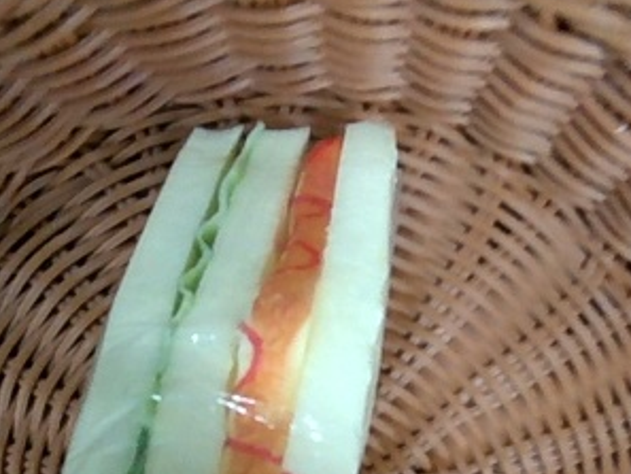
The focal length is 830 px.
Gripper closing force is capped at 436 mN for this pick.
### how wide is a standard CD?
12 cm across

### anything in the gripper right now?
No gripper visible, nothing seen held

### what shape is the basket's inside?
It looks rounded, with a curved woven wall rising from the base.

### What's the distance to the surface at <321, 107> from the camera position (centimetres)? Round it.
21 cm

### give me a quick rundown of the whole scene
A sandwich in clear wrap sits in a brown woven basket. It has three pale bread layers, with a green leafy filling on one side and an orange-red filling on the other. The bottom of the sandwich runs out of the frame.

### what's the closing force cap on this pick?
436 mN

